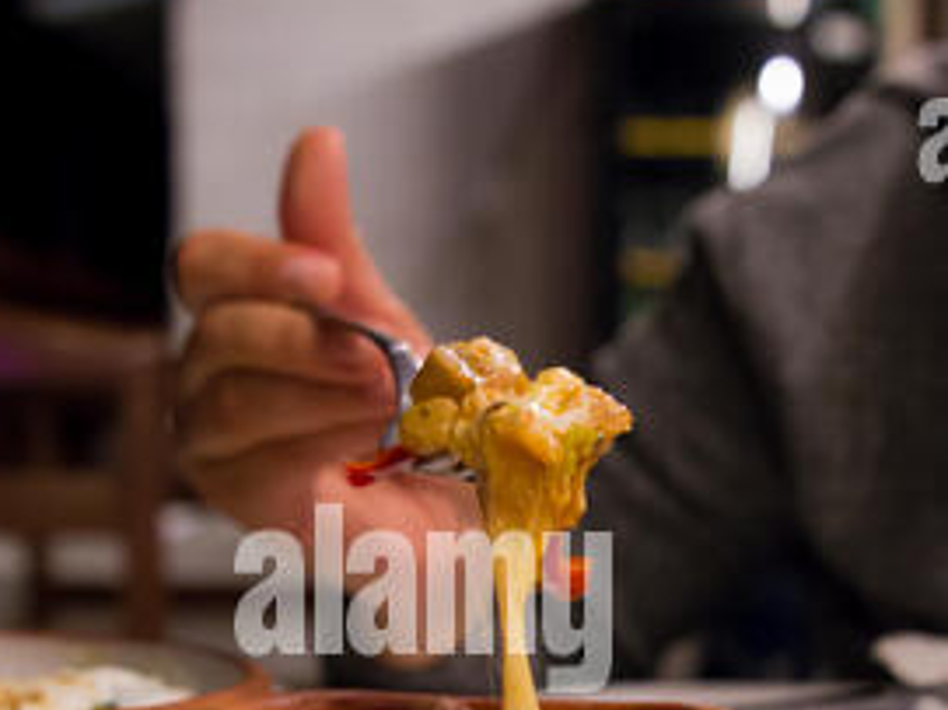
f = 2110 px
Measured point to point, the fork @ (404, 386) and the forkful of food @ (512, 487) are 5cm apart.
